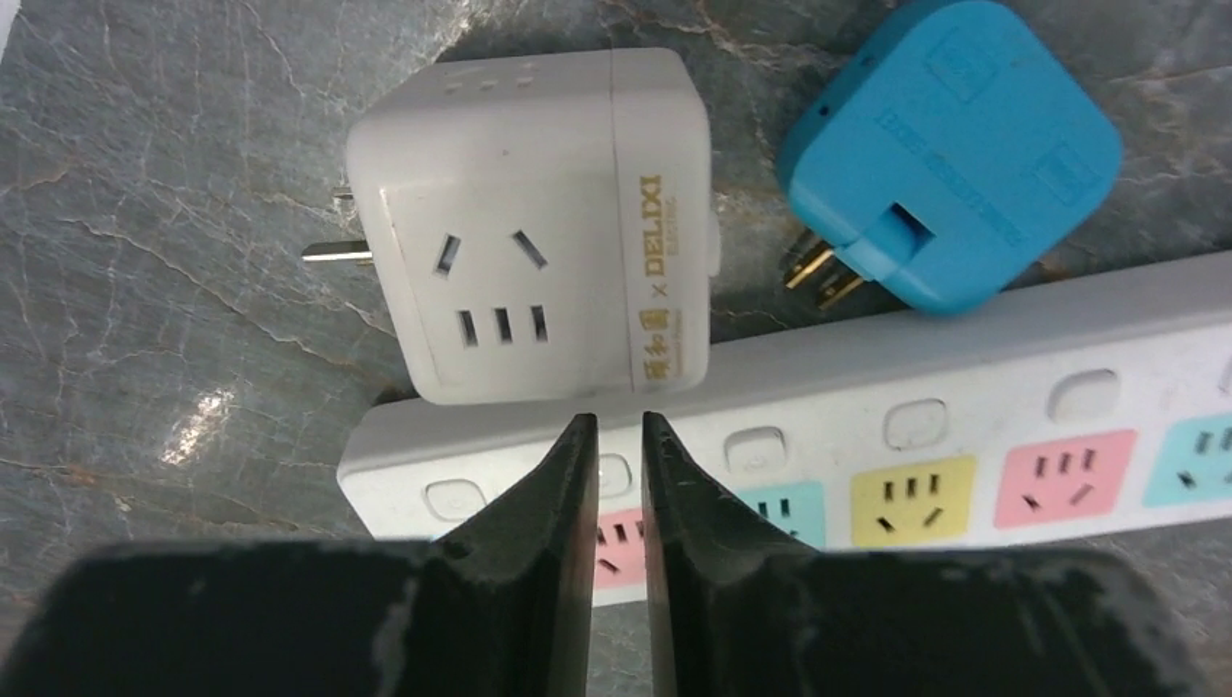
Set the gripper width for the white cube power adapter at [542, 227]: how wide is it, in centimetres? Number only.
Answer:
5.6
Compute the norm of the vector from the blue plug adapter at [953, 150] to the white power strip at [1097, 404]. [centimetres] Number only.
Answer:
8.0
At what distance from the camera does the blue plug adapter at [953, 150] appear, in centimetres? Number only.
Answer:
13.5
